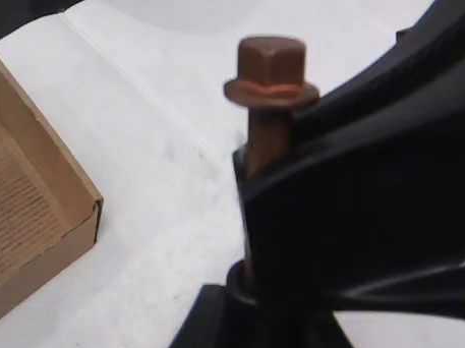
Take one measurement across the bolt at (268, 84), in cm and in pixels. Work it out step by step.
Real size: about 2.1 cm
Edge pixels: (255, 37), (288, 150)
Size in pixels = sqrt((288 - 255)^2 + (150 - 37)^2) = 118 px
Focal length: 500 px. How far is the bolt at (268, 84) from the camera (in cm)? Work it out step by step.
Distance = focal length * real size / size in pixels = 500 * 2.1 / 118 = 8.9 cm
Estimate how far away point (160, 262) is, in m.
0.329
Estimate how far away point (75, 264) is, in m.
0.312
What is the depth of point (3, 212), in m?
0.311
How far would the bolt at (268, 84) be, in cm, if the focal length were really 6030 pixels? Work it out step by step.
Distance = focal length * real size / size in pixels = 6030 * 2.1 / 118 = 107.3 cm
